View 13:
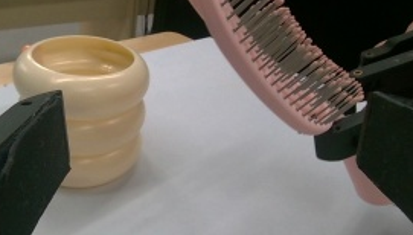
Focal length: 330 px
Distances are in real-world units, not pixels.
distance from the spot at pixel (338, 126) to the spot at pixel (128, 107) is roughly 144 mm
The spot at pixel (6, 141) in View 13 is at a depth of 66 mm.
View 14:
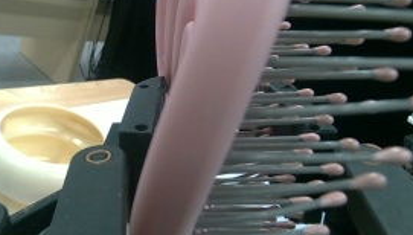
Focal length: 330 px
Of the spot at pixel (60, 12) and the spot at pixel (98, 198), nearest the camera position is the spot at pixel (98, 198).
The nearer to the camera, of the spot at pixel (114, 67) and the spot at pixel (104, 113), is the spot at pixel (104, 113).
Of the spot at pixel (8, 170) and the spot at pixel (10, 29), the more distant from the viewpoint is the spot at pixel (10, 29).
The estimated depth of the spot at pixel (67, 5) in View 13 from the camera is 1568 mm.
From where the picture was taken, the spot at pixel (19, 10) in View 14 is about 1466 mm away.
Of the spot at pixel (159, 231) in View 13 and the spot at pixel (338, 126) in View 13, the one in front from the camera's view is the spot at pixel (338, 126) in View 13.
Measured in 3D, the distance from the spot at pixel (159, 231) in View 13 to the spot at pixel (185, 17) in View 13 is 1348 mm.
